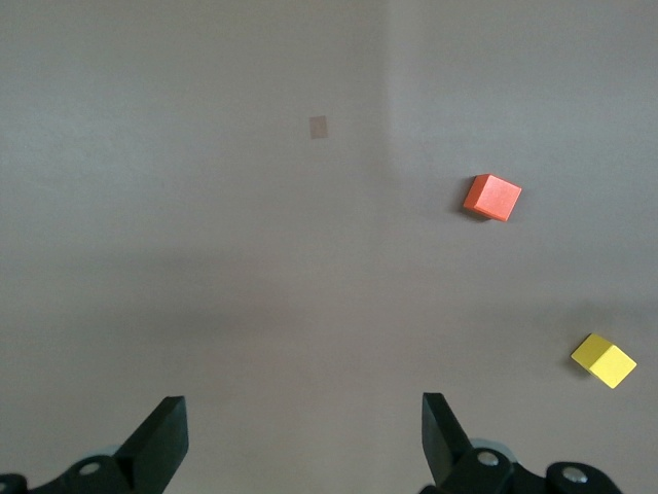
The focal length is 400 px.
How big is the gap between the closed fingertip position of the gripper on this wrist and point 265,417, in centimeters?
50.4

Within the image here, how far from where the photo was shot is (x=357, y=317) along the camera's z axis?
595 mm

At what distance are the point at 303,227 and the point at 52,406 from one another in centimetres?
48.2

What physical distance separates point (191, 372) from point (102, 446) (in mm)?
195

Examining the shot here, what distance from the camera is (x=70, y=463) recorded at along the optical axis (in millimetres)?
629

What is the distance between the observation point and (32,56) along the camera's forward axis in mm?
537

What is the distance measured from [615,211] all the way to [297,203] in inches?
18.12

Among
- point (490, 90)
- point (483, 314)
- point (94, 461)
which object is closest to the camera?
point (94, 461)

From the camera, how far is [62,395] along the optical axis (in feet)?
2.009

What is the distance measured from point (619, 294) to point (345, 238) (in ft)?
1.376

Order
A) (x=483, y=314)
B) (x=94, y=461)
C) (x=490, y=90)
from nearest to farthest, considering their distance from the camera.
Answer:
(x=94, y=461) < (x=490, y=90) < (x=483, y=314)

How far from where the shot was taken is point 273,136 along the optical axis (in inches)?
21.84

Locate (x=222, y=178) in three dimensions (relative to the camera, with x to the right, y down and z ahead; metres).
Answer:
(-0.155, -0.103, 0.563)

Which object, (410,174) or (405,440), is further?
(405,440)

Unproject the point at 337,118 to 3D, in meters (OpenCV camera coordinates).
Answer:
(0.008, -0.184, 0.552)

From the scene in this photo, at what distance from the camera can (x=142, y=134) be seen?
553 millimetres

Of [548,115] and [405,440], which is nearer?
[548,115]

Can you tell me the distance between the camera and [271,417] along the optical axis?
2.032 ft

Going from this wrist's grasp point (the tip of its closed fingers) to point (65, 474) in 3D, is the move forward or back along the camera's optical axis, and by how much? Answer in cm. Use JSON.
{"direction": "back", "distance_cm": 6.4}

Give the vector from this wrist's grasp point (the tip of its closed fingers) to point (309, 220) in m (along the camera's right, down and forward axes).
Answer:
(-0.022, -0.106, 0.409)

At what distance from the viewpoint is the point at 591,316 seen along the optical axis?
1.957ft

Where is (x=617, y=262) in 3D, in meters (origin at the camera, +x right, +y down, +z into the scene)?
(0.422, 0.017, 0.584)

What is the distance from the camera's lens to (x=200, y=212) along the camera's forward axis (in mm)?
570

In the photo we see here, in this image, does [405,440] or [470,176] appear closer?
[470,176]

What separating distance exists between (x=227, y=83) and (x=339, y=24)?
17.2 cm

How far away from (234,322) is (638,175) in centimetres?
62.3

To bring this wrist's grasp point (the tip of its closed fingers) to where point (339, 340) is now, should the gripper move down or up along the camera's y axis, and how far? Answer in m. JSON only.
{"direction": "down", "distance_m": 0.071}
